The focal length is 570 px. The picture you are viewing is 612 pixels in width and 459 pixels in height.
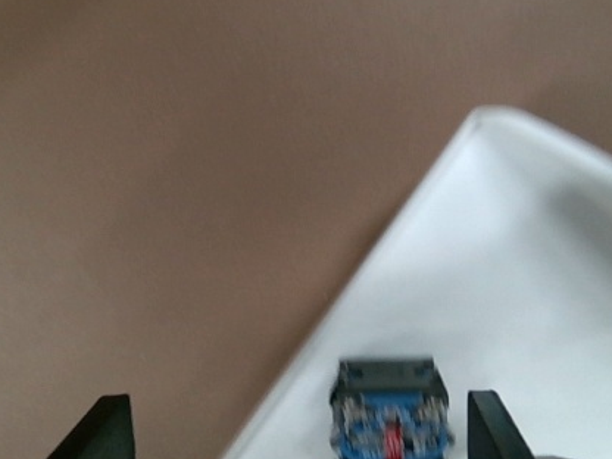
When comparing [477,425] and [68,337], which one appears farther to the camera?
[68,337]

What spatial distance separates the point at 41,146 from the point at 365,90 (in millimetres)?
156

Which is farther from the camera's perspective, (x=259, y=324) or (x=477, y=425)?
(x=259, y=324)

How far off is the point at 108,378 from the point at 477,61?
23.4 cm

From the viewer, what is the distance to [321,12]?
257 millimetres

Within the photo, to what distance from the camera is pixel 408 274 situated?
0.266 m

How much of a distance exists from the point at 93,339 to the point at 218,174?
4.01 inches

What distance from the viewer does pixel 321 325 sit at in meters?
0.275

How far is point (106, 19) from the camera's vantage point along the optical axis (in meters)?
0.264

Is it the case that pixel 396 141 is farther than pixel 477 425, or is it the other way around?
pixel 396 141

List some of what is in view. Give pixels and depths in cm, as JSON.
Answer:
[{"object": "button", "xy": [390, 434], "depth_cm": 21.0}]

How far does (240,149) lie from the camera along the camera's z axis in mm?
270

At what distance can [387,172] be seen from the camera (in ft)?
0.874

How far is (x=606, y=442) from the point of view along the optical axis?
25.5 cm

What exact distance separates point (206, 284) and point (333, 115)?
10.1cm

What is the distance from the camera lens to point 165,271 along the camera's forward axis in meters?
0.279

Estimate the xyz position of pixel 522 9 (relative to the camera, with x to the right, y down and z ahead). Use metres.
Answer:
(0.099, -0.101, 0.249)

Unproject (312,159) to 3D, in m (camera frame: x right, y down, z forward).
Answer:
(0.003, -0.033, 0.268)
